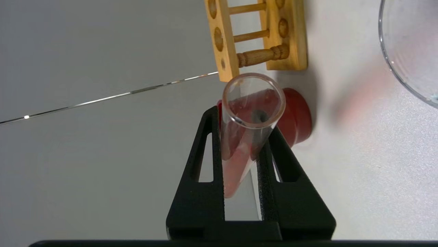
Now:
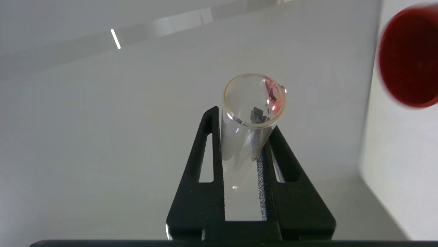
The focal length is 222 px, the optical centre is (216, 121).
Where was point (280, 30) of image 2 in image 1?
[163, 111]
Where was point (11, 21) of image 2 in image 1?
out of view
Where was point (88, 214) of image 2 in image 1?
out of view
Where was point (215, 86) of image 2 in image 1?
[110, 163]
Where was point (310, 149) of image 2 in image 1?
hidden
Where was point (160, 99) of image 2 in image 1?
[49, 182]
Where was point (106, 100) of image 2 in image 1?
out of view
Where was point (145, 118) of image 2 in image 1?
[29, 206]
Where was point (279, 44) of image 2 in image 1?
[164, 121]
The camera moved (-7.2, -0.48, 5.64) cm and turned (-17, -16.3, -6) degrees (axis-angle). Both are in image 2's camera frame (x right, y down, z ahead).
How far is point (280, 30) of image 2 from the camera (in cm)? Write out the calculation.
Match in image 1: (163, 111)
Lens distortion: small
Without the rotation = (163, 111) rotated by (17, 16.3, 6) degrees = (231, 40)
Parallax in x = 231 - 280 = -49 px
Pixels from centre = 231 - 216 = 15 px
Depth = (focal length × move right - pixels from centre × move ahead) / parallax = (222 × (-7.2) - 15 × 5.64) / (-49) = (-1598.4 - 84.6) / (-49) = -1683 / (-49) = 34.3 cm
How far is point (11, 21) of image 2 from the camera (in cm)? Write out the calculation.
Match in image 1: out of view, so can't triangulate
Depth by eye ≈ 32.5 cm
